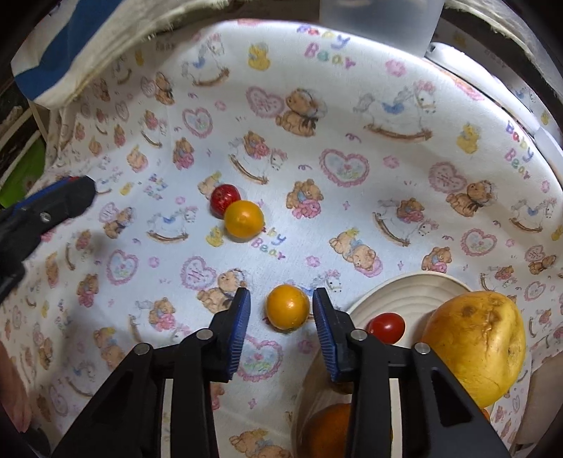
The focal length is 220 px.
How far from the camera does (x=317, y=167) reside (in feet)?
0.511

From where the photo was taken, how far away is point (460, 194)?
0.108 metres

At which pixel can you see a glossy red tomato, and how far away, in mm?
(387, 327), 118 mm

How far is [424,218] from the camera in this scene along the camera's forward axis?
140 mm

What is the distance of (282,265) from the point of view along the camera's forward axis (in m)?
0.162

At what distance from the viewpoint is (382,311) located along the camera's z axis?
0.135 metres

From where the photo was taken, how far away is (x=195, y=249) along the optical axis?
16.2 cm

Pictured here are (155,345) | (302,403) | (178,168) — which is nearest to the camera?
(302,403)

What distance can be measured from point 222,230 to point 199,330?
107mm

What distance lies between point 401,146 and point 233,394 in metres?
0.189

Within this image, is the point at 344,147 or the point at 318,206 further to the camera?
the point at 318,206

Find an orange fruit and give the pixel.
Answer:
(288, 307)

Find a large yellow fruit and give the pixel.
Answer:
(475, 349)

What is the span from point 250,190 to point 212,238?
5.4cm

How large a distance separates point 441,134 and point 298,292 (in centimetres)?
12.9

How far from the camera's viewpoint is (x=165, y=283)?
0.145m

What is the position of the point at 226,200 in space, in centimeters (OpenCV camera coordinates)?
(-4.4, -3.0, 16.6)

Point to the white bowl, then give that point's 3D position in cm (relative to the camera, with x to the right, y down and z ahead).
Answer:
(405,289), at (8.9, 3.7, 13.5)

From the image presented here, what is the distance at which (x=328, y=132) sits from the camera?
128mm

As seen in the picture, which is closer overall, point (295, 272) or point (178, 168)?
point (295, 272)

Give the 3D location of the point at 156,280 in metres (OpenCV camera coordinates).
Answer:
(-0.097, 0.033, 0.145)
